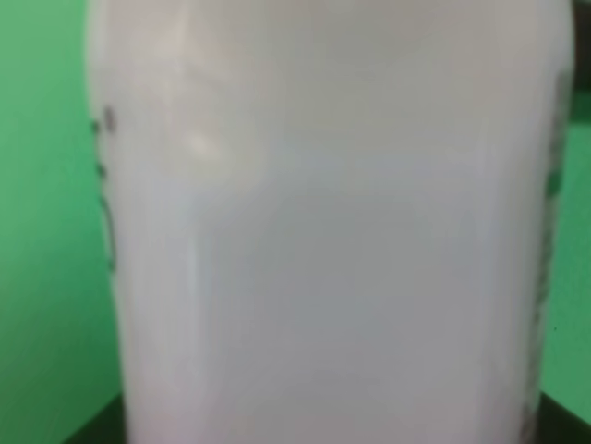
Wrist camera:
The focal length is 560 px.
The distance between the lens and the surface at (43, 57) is 34 cm.
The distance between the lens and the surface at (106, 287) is 30 cm.
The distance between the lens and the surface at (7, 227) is 31 cm.
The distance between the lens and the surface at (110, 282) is 29 cm.
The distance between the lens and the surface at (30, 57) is 34 cm.
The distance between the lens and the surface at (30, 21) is 35 cm.
